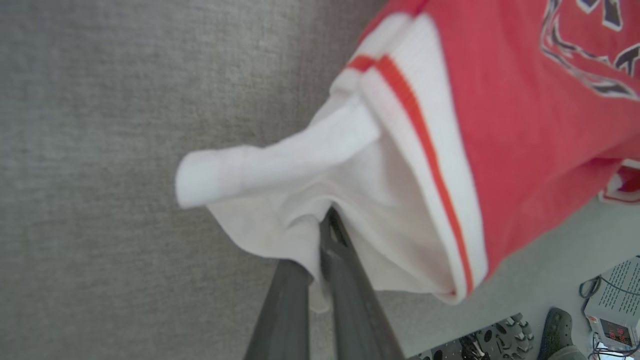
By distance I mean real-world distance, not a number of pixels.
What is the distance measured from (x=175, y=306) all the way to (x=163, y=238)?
2.8cm

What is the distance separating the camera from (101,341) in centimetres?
8.3

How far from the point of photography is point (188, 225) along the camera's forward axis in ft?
0.27

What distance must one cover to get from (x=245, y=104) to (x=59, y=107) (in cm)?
5.3

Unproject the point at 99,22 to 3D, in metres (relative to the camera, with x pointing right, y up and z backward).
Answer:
(-0.063, 0.044, -0.066)

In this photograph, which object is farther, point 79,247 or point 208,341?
point 208,341

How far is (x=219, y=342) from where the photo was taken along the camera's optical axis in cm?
9.6

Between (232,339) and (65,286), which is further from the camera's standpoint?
(232,339)

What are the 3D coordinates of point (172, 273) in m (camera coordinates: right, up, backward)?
(-0.051, -0.035, -0.084)

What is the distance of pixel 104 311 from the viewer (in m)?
0.08

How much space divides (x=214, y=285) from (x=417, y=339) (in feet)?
0.44

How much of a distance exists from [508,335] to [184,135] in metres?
0.65

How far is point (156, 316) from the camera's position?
0.09 m

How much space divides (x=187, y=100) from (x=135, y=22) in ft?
0.09

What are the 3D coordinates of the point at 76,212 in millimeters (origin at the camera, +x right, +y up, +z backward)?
(-75, -12, -73)

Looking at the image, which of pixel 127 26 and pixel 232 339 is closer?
pixel 127 26

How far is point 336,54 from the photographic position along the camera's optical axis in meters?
0.09

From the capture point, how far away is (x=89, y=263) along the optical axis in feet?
0.25

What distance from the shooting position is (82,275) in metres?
0.08

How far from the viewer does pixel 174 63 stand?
0.238 ft

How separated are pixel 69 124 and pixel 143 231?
39 mm
